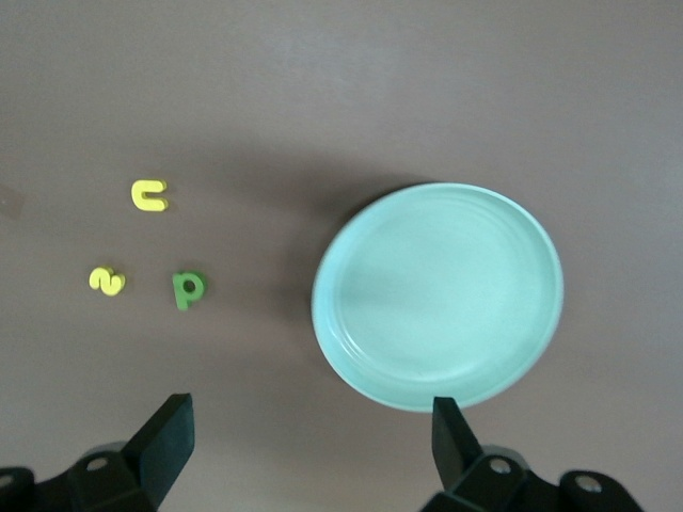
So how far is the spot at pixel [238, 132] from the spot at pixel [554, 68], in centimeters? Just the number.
23

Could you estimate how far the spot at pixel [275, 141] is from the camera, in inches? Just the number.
12

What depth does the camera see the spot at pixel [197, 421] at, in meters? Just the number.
0.38

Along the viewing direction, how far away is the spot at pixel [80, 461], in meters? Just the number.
0.10

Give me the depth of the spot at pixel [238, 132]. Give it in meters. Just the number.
0.31

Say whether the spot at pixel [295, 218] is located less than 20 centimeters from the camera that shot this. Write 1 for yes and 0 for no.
0

